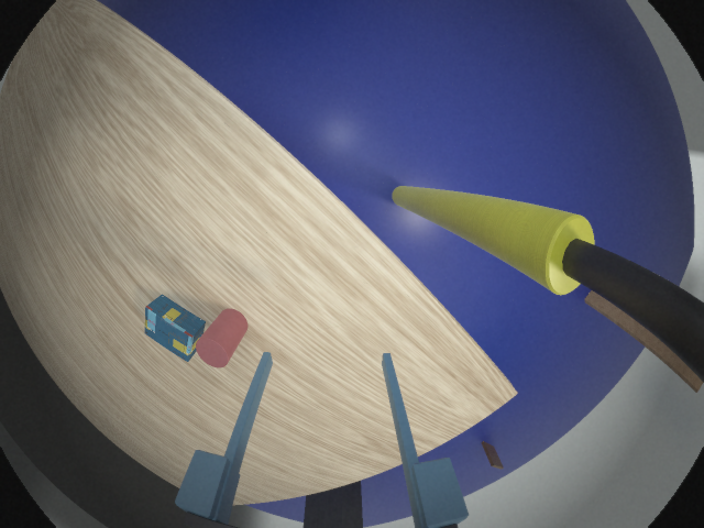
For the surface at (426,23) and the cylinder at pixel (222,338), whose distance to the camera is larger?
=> The surface at (426,23).
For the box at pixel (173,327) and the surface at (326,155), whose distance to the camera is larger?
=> The surface at (326,155).
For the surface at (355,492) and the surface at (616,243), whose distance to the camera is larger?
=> The surface at (355,492).
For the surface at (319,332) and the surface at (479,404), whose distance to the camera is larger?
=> The surface at (479,404).
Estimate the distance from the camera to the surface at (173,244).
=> Approx. 194 mm.
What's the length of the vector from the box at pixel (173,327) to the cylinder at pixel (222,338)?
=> Approx. 66 mm.
